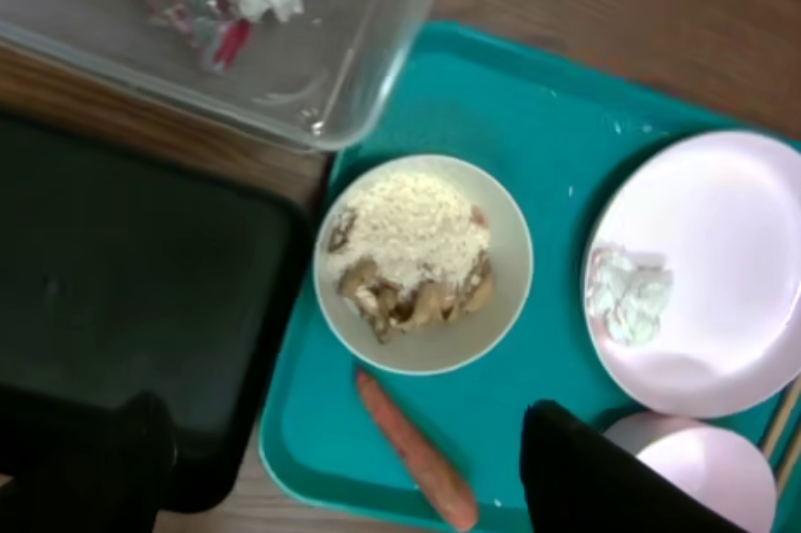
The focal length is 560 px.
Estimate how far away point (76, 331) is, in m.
0.32
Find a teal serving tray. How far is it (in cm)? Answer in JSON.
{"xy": [499, 106], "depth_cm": 34.1}
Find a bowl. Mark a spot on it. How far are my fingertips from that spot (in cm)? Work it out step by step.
Where the fingertips would meet: pixel (345, 422), depth ≈ 9.5 cm
Bowl: pixel (429, 352), depth ≈ 32.0 cm
Forward = object depth - fingertip depth = 32.0 - 9.5 = 22.5 cm
Right of the fingertips ≈ 4.6 cm
Down from the fingertips ≈ 4.0 cm
Distance = √(forward² + right² + down²) = √(22.5² + 4.6² + 4.0²) = 23.3 cm
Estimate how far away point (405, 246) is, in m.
0.32
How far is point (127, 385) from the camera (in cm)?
33.0
